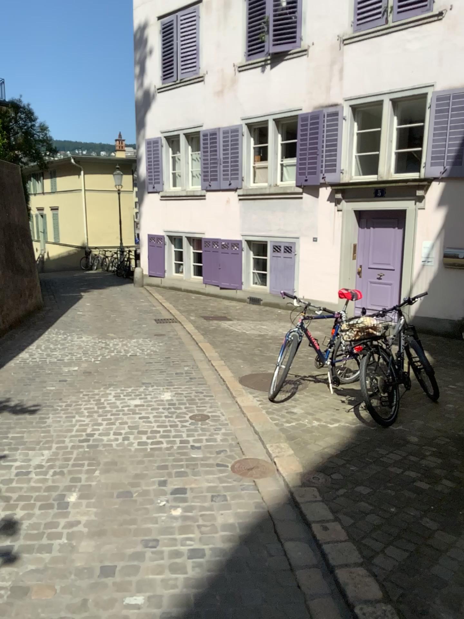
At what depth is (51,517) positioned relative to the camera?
2734 mm

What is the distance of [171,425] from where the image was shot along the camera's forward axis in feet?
13.5

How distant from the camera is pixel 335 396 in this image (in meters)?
4.91

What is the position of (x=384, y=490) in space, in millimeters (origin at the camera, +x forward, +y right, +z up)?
(3072, 908, -1099)

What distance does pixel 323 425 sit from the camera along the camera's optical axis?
414 cm

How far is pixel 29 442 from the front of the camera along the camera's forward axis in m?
3.75

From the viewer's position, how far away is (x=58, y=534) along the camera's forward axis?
2.58 m

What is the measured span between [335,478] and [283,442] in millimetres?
649

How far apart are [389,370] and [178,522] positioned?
8.11ft

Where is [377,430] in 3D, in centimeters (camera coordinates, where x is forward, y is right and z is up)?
(407, 115, -98)

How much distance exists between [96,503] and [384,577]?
1.57 m

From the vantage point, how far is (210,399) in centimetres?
479

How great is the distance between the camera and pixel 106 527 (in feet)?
8.72

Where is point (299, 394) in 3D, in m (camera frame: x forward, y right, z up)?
(4.96, 0.65, -0.84)

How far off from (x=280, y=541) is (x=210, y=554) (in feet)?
1.21

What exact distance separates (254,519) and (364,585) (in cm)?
72

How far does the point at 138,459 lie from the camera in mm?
3484
